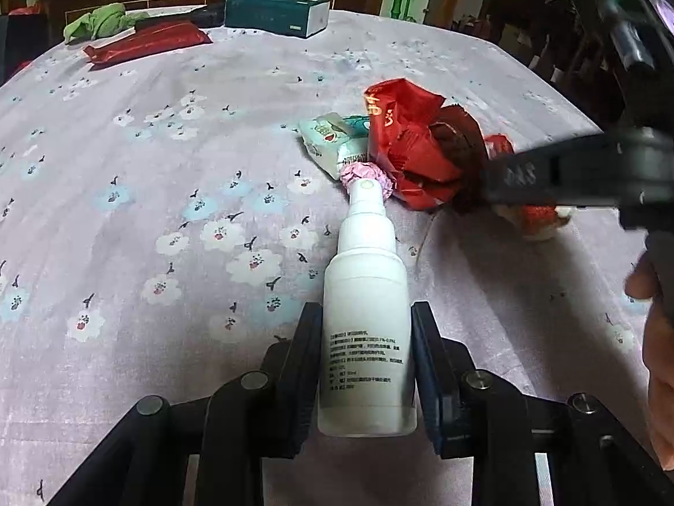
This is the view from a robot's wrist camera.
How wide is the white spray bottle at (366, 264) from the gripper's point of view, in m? Roughly 0.028 m
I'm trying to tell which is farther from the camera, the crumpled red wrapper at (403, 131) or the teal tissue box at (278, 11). The teal tissue box
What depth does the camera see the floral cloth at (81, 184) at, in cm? Roughly 18.1 cm
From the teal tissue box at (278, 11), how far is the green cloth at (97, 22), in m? Roughly 0.312 m
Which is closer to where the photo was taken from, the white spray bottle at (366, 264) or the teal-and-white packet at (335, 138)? The white spray bottle
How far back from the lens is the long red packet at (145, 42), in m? Roughly 0.346 m
